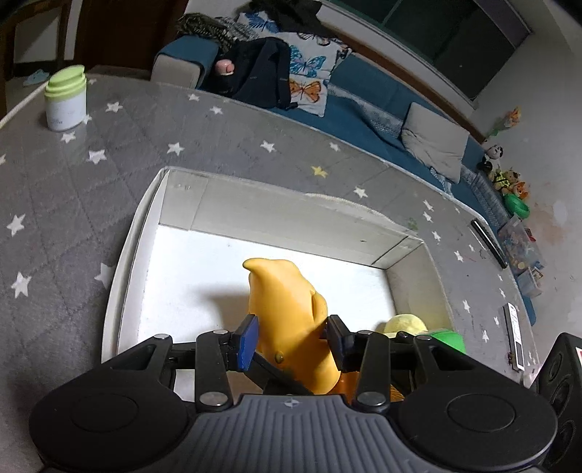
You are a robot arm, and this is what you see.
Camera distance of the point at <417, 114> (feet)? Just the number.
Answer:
5
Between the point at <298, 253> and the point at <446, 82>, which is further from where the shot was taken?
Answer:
point at <446, 82>
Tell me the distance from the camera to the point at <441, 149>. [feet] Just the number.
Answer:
6
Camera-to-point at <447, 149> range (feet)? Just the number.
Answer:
6
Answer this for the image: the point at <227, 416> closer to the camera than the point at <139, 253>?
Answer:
Yes
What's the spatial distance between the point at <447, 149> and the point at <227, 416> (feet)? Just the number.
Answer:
7
